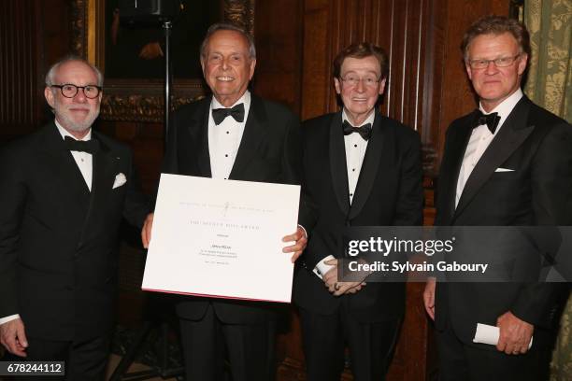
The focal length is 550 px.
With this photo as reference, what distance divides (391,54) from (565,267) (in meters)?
1.70

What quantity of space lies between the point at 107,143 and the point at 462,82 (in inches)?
82.4

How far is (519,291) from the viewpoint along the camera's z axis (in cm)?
233

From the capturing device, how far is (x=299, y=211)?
8.61 feet

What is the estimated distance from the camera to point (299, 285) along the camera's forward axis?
2.87 meters

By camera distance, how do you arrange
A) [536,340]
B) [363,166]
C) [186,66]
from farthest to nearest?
[186,66] → [363,166] → [536,340]

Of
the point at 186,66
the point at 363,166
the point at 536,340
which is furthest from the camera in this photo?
the point at 186,66

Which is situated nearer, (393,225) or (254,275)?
(254,275)

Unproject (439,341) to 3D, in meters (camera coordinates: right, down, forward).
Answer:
(0.73, 0.72, 2.60)

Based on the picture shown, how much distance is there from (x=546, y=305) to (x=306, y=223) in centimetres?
108

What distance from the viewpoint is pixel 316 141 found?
288 centimetres

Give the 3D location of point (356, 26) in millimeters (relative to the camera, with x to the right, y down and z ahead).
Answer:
(451, -1049, 3484)

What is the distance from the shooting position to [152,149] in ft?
15.1

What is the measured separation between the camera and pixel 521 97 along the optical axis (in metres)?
2.45

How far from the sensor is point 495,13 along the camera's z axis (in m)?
3.15

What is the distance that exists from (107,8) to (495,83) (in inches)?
140

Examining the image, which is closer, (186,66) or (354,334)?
(354,334)

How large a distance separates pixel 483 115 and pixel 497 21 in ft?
1.37

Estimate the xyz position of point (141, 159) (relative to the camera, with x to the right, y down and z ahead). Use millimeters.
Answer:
(-1233, -267, 4652)

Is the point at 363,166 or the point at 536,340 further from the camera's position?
the point at 363,166

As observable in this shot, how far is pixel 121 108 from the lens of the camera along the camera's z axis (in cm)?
461

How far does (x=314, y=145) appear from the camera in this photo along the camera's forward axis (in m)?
2.88

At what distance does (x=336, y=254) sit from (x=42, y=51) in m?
3.82
